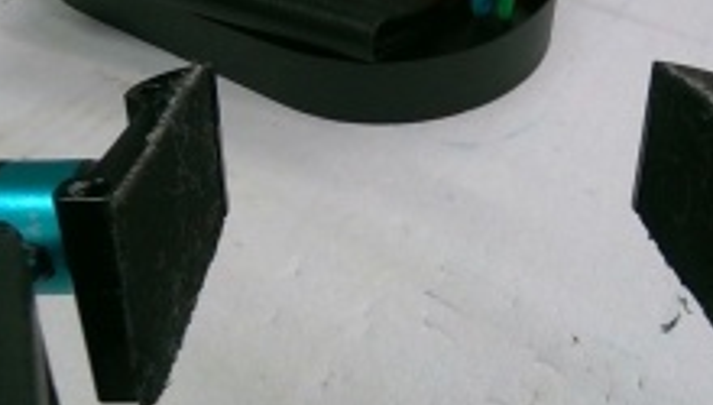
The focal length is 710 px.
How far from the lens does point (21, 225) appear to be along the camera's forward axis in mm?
84

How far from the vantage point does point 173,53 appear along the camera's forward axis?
325 mm

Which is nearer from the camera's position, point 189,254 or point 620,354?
point 189,254

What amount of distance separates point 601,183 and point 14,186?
0.210 meters

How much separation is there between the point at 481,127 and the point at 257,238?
99 millimetres

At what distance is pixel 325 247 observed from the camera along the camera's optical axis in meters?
0.237

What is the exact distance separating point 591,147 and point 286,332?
0.135 metres

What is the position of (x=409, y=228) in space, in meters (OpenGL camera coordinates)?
(0.018, -0.008, -0.241)

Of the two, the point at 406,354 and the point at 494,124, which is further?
the point at 494,124

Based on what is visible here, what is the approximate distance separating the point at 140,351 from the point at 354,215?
0.544 ft

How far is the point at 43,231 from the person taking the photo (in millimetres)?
83

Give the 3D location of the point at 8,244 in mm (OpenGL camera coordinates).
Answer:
(-36, -4, -73)

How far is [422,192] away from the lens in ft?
0.831

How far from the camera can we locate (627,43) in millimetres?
311

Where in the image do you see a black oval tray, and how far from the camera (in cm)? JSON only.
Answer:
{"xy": [500, 63], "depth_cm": 27.5}

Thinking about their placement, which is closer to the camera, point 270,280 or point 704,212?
point 704,212

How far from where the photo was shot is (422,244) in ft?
0.775

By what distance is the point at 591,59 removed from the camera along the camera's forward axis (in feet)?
1.001
